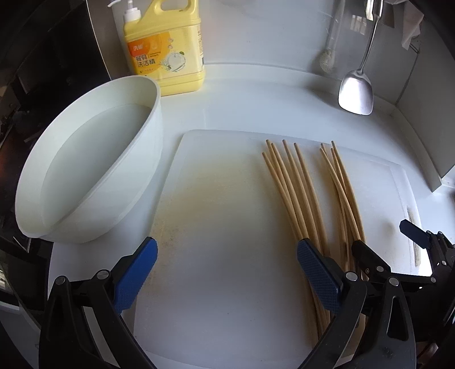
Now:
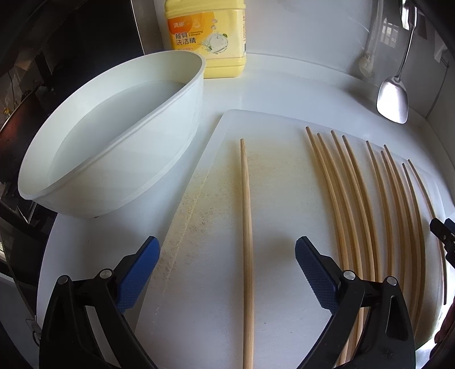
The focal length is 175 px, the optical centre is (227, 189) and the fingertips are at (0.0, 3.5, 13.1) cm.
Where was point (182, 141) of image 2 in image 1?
[148, 171]
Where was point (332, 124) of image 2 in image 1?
[289, 130]
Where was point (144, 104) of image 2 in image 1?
[114, 132]
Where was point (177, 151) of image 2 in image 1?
[145, 180]
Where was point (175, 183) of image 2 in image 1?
[147, 206]
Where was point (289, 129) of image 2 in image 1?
[249, 144]
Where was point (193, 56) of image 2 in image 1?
[150, 83]
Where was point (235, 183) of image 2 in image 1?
[196, 202]
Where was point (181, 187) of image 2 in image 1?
[152, 210]
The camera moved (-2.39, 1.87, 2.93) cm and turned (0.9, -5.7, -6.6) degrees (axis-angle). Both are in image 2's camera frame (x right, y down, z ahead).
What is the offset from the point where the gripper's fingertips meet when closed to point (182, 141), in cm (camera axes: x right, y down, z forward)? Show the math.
Same point in image 1: (148, 171)
Lens distortion: small
Without the rotation = (148, 171) rotated by (-0.9, 5.7, 6.6) degrees = (170, 167)
Shift in y = 167 - 141 = 26 px
Pixels from centre = 167 - 189 = -22 px
Depth = (focal length * move down - pixels from centre * move ahead) / shift = (175 * 1.87 - (-22) * 2.93) / 26 = (327.25 - (-64.46)) / 26 = 391.71 / 26 = 15.1 cm
Right of the camera ≈ -4.1 cm
Down from the camera ≈ -4.4 cm
From the fingertips = (right, down, depth) - fingertips = (-4.1, -4.4, 15.1) - (0.0, 3.5, 13.1) = (-4.1, -7.9, 2.0) cm
Between the fingers? no
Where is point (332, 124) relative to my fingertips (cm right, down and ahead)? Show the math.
Same point in image 1: (289, 130)
Lens distortion: too large to triangulate
Depth by eye ≈ 20.3 cm
Right of the camera ≈ 14.9 cm
Down from the camera ≈ -9.3 cm
From the fingertips = (right, down, depth) - fingertips = (14.9, -9.3, 20.3) - (0.0, 3.5, 13.1) = (14.9, -12.8, 7.2) cm
Between the fingers? no
